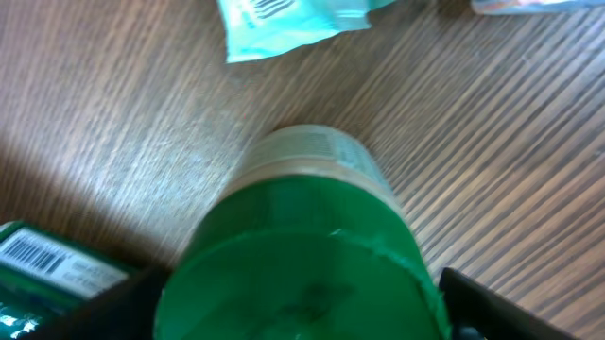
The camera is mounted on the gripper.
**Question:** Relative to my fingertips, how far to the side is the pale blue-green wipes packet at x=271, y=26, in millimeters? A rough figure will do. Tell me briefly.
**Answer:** Roughly 9 mm to the left.

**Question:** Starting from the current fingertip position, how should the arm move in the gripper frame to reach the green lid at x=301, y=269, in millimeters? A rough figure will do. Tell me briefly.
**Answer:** Estimate: 1 mm to the right, 30 mm up and 27 mm back.

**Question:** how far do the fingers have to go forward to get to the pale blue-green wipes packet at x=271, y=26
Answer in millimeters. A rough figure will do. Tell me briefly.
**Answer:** Around 42 mm to go.

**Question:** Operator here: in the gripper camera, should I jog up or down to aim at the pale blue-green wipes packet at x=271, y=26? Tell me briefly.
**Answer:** Up, in its own frame.

